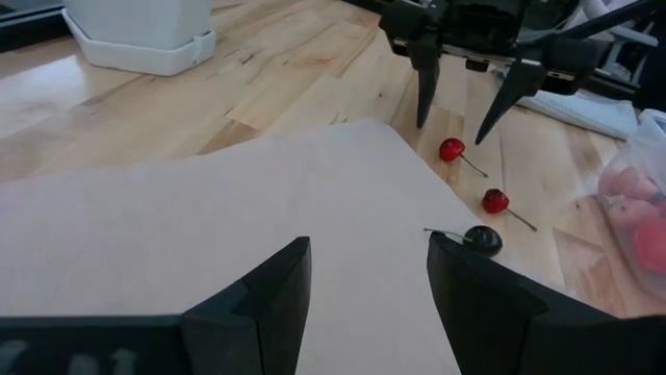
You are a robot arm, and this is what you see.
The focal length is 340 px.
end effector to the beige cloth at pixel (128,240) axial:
73 mm
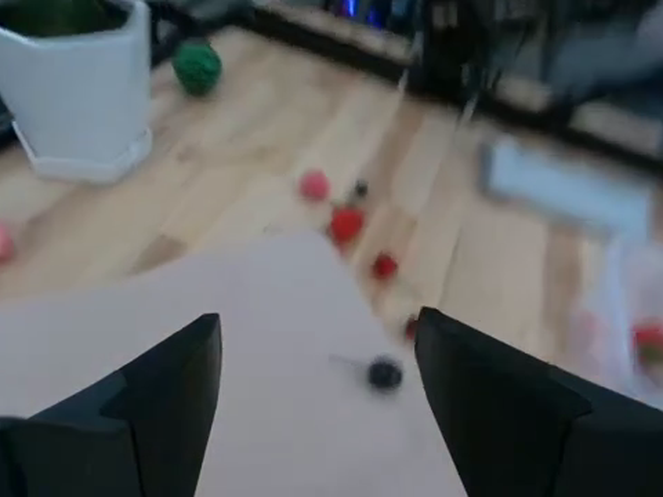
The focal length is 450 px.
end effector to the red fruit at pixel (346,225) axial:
318 mm
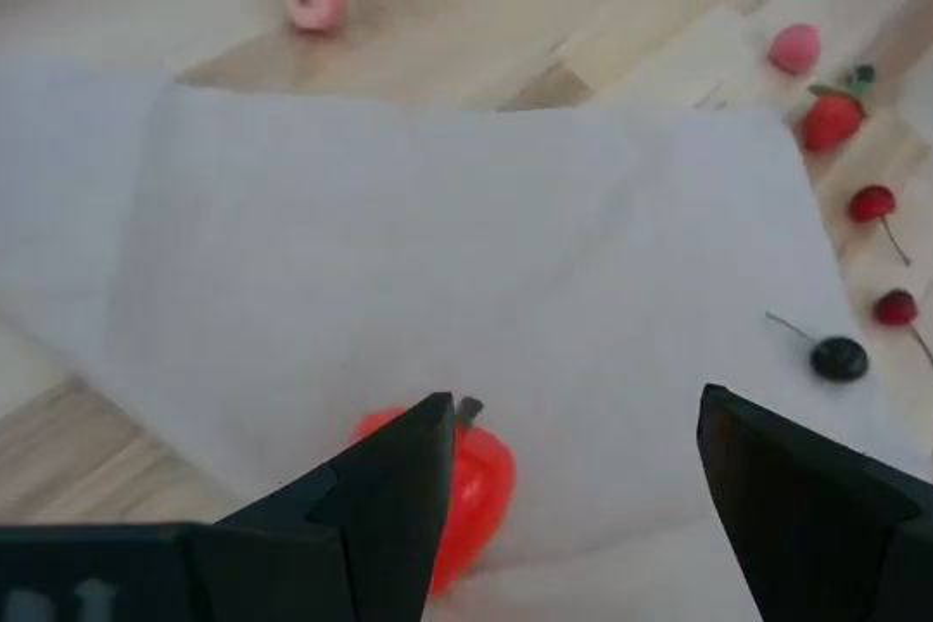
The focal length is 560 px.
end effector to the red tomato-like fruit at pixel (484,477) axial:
62 mm
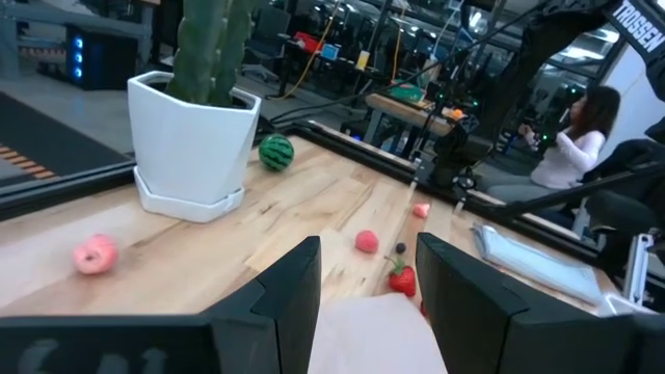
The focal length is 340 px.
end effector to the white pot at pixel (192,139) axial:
243 mm
